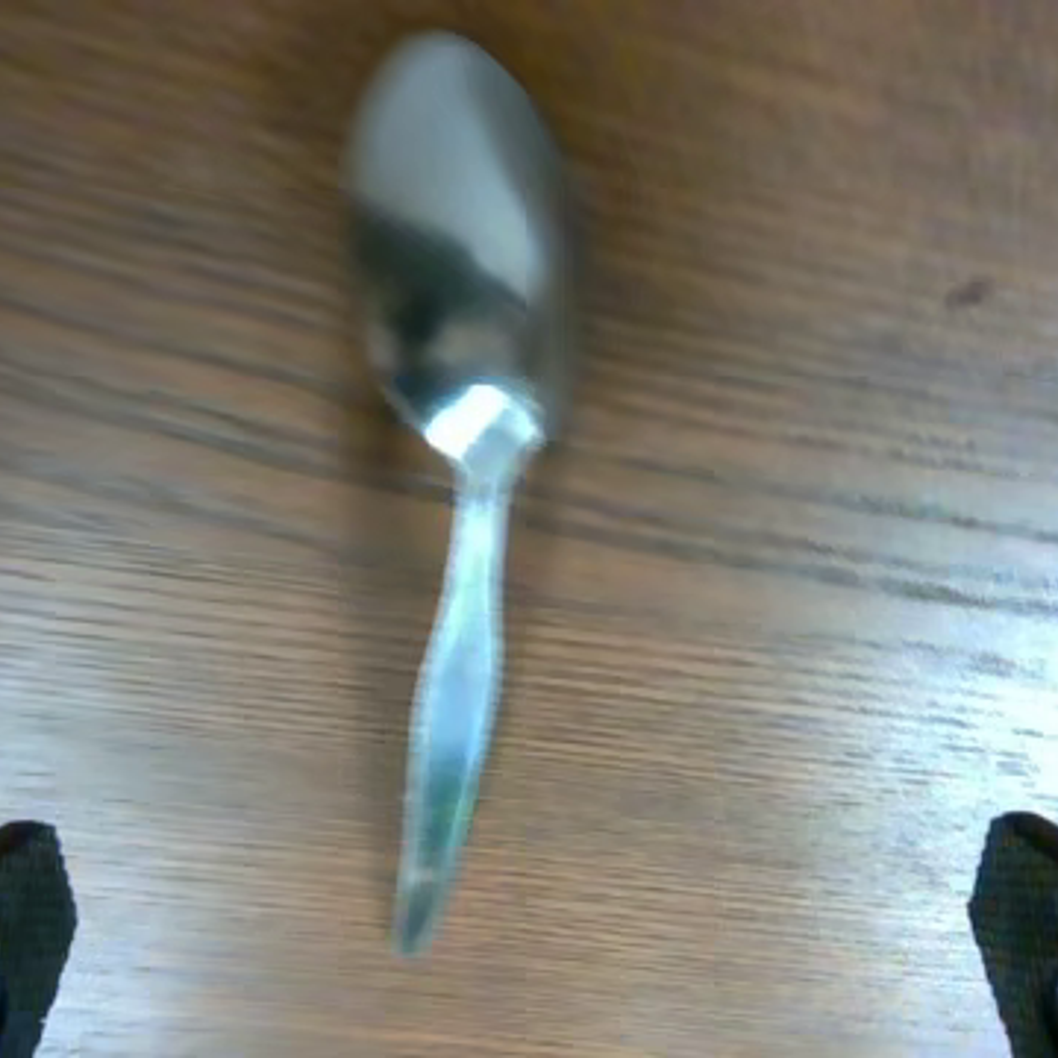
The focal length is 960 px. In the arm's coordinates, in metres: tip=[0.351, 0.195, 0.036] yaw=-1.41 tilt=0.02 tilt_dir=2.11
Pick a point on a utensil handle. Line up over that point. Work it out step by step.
Utensil handle: at (456, 692)
Where the gripper would land: (528, 638)
Gap right in the image: about -0.010 m
Gap up in the image: about -0.008 m
Image right, in the arm's axes = (cos(yaw), sin(yaw)) = (cos(-1.41), sin(-1.41)) = (0.160, -0.987)
Image up, in the arm's axes = (-sin(yaw), cos(yaw)) = (0.987, 0.160)
Move = gap right * image right + gap up * image up = -0.010 * (0.160, -0.987) + (-0.008) * (0.987, 0.160) = (-0.009, 0.009) m
New position = tip + move = (0.351, 0.195) + (-0.009, 0.009) = (0.342, 0.204) m
Distance to move = sqrt((-0.009)^2 + 0.009^2) = 0.013 m
Lined up before the move (within 0.02 m)? 0.013 < 0.02, so yes
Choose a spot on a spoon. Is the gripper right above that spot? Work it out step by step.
Spoon: at (456, 186)
Where the gripper would land: (528, 638)
Gap right in the image: about -0.008 m
Gap up in the image: about 0.061 m
Image right, in the arm's axes = (cos(yaw), sin(yaw)) = (cos(-1.41), sin(-1.41)) = (0.160, -0.987)
Image up, in the arm's axes = (-sin(yaw), cos(yaw)) = (0.987, 0.160)
Move = gap right * image right + gap up * image up = -0.008 * (0.160, -0.987) + 0.061 * (0.987, 0.160) = (0.059, 0.018) m
New position = tip + move = (0.351, 0.195) + (0.059, 0.018) = (0.410, 0.213) m
Distance to move = sqrt(0.059^2 + 0.018^2) = 0.062 m
Lined up (within 0.02 m)? 0.062 >= 0.02, so no
